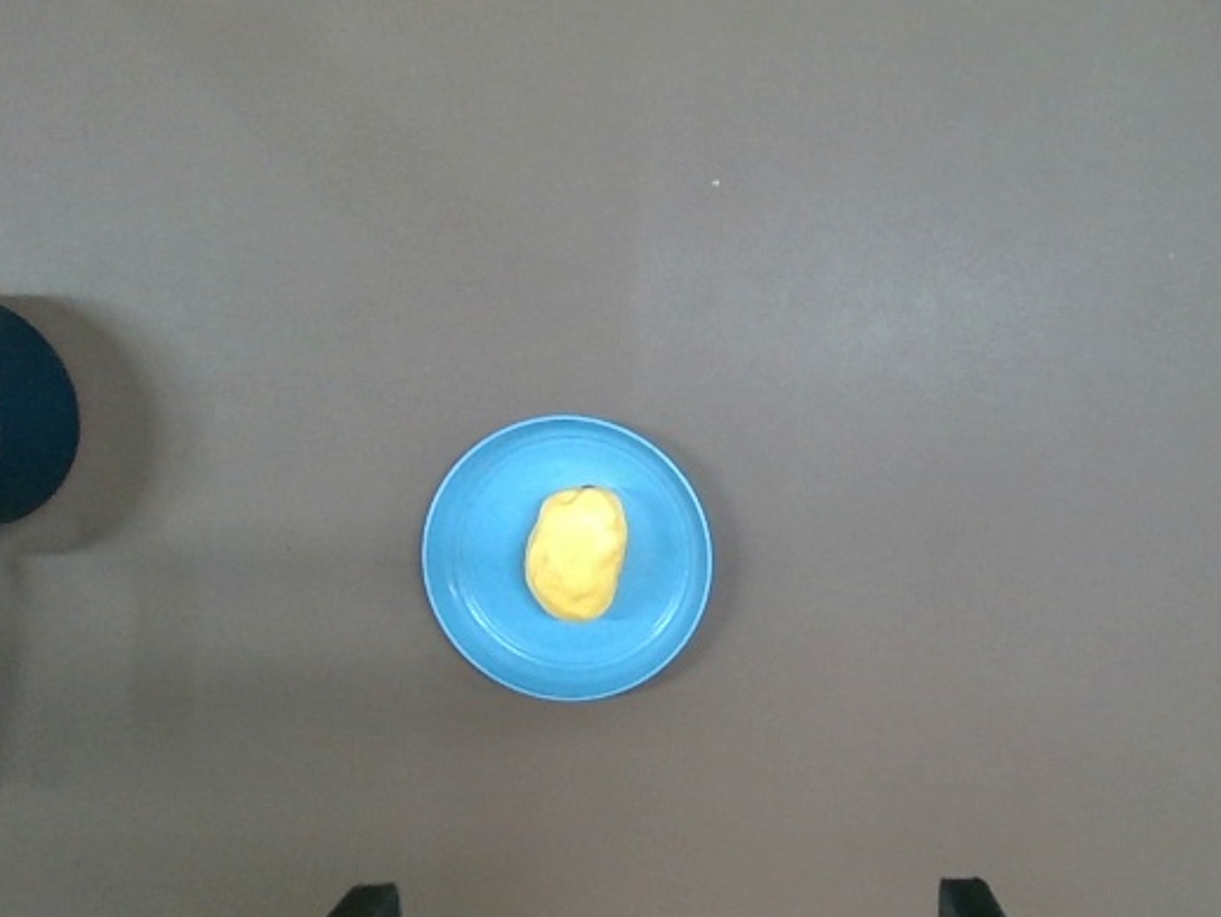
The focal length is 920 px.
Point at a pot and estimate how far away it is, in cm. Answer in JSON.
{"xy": [20, 441], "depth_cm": 56.7}
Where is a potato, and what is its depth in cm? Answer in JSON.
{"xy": [578, 555], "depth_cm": 59.6}
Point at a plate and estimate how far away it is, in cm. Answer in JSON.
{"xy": [479, 574], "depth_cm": 63.8}
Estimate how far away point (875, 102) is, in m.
0.60
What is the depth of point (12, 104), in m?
0.59
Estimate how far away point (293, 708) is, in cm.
66.1
